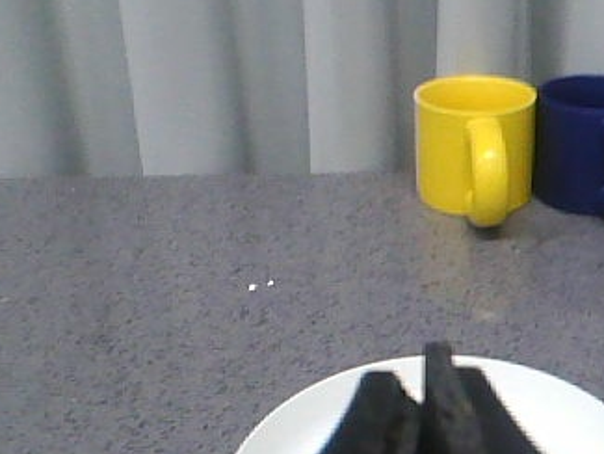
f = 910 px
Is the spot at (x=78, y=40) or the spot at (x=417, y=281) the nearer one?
the spot at (x=417, y=281)
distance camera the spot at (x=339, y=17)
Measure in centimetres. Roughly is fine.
69 cm
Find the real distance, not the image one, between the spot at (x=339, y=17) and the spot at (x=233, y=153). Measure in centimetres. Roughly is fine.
15 cm
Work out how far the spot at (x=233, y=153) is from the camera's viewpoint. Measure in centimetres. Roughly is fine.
77 cm
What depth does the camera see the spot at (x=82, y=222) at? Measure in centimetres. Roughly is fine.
69 cm
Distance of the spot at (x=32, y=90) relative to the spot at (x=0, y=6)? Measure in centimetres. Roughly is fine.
7 cm
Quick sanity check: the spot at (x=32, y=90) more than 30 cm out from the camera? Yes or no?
yes
